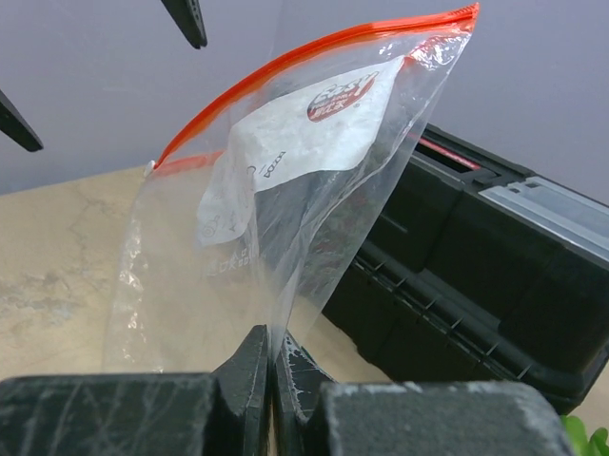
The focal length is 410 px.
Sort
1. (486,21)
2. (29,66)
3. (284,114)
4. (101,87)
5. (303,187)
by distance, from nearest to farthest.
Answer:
(303,187) < (284,114) < (29,66) < (101,87) < (486,21)

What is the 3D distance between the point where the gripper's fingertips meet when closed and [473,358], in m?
0.232

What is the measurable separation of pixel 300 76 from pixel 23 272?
1.264 feet

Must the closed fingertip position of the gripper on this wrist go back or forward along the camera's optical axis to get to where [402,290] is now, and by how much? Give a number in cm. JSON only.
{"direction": "forward", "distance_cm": 21.9}

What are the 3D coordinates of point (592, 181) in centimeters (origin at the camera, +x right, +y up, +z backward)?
(40.8, 6.6, -61.2)

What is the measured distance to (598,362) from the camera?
32.9 centimetres

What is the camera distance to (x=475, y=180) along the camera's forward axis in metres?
0.360

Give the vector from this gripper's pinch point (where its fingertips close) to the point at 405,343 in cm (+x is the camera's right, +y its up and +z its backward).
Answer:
(10.5, -6.9, -24.0)

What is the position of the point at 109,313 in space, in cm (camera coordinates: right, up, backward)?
(-18.1, -7.9, -37.0)

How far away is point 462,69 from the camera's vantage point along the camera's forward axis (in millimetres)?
662

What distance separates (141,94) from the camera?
63.3 centimetres

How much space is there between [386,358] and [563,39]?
50.2cm

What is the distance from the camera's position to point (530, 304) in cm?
30.6

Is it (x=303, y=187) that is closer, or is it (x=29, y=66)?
(x=303, y=187)

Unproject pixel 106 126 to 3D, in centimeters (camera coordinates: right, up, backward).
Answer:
(-30.1, 15.4, -60.6)

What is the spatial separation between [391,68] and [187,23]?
10.2cm

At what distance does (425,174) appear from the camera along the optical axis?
355mm

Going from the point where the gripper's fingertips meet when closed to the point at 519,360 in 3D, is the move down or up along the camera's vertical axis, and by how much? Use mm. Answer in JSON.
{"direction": "down", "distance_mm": 59}

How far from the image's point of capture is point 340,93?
148 mm

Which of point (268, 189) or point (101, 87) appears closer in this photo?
point (268, 189)

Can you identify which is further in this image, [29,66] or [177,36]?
[177,36]

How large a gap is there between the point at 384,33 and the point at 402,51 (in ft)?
0.053

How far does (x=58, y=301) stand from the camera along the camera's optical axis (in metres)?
0.385

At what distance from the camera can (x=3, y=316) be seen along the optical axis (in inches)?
13.85

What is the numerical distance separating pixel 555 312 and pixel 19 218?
550mm

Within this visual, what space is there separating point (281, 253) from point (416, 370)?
0.304 meters

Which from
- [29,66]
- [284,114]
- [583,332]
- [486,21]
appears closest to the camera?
[284,114]
